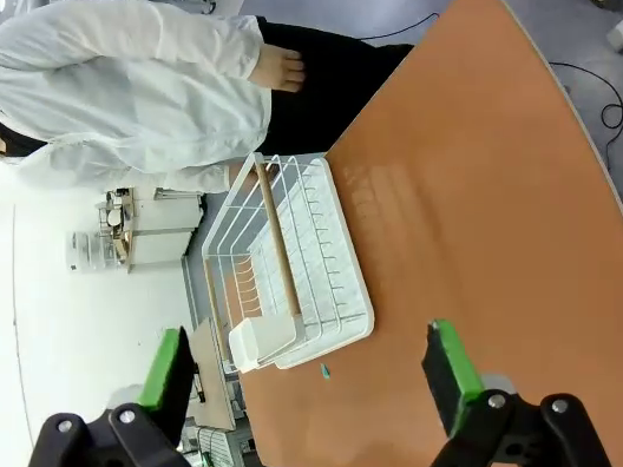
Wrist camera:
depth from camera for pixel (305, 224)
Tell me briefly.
I'd estimate 83.4 centimeters.
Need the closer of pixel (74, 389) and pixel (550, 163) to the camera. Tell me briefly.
Pixel (550, 163) sits closer.
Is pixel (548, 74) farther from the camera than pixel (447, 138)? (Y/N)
N
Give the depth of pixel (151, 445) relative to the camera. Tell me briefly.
The depth is 8.2 centimeters.
